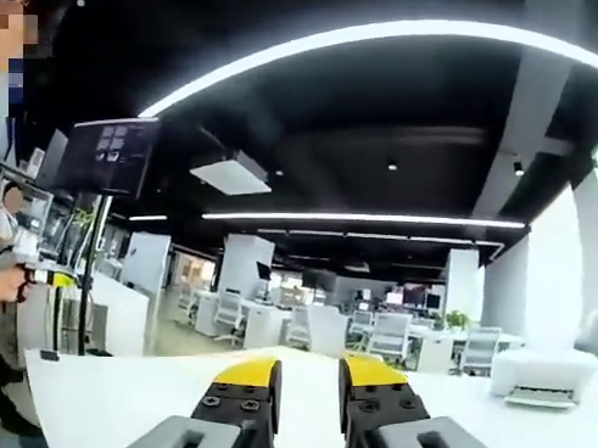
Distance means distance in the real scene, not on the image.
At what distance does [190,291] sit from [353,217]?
337.7 cm

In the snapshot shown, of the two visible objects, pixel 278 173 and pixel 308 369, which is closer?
pixel 308 369

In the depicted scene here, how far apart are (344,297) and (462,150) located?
4.147m

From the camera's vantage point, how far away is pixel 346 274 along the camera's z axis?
226.91 inches

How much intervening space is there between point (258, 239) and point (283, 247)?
54.5cm

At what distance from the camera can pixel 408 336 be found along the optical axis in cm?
278.9

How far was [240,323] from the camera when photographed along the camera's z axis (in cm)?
372.2

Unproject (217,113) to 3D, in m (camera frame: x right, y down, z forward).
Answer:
(-0.960, -1.305, 2.719)

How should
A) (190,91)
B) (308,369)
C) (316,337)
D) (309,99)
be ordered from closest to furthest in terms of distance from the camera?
(308,369) < (316,337) < (190,91) < (309,99)

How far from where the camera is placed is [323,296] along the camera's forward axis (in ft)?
14.991

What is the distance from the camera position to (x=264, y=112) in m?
2.624

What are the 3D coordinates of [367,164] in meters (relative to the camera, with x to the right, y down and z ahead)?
(0.887, -0.787, 3.238)

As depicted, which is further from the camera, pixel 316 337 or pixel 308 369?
pixel 316 337

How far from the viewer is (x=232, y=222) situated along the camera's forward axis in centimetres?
531.3

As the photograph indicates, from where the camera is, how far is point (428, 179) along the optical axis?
3192mm

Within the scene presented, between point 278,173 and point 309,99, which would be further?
point 278,173

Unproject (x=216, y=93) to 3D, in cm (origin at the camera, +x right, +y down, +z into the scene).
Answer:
(-89.1, -141.4, 240.0)

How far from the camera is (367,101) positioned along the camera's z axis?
219.6 centimetres

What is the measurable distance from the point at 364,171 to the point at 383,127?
95.2 cm

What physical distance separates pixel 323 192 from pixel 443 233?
271.1cm

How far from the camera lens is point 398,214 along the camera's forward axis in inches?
175.06

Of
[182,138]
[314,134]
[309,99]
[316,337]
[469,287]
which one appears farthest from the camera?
[469,287]

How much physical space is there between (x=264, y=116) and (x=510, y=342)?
393.0cm
